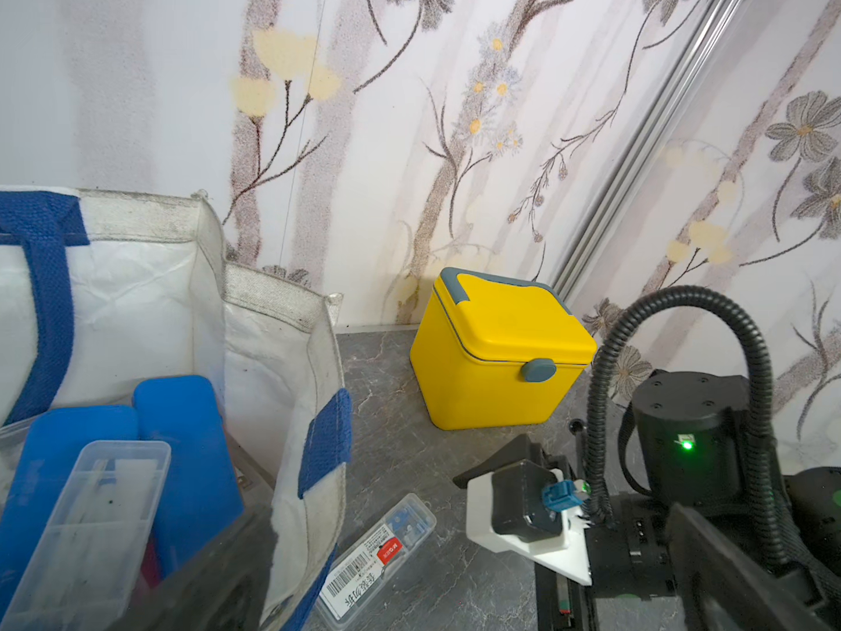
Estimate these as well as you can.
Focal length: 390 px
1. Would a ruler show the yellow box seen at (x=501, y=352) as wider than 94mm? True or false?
True
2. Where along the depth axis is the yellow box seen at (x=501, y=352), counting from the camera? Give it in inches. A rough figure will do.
18in
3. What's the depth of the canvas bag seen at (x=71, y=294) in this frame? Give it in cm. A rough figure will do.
24cm
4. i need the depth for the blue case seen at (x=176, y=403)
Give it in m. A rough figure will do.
0.29m
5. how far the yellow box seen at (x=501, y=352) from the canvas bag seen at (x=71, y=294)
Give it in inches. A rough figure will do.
14in
